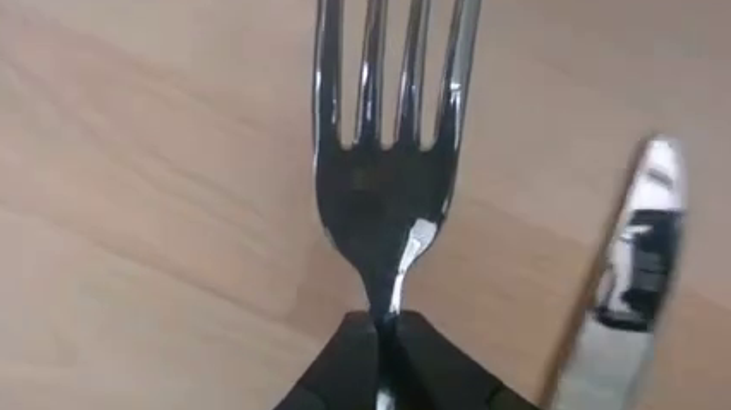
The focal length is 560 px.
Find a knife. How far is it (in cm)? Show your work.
Pixel: (627, 275)
Edge pixels: (592, 274), (662, 302)
Size in the image = √((662 - 592)² + (302 - 274)²) = 75 px
True size ≈ 1.8 cm
Depth = focal length · true size / size in the image = 560 · 1.8 / 75 = 13.4 cm
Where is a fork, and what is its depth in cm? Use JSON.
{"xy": [380, 153], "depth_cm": 10.0}
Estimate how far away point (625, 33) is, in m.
0.123
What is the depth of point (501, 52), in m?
0.125
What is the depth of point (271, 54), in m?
0.129
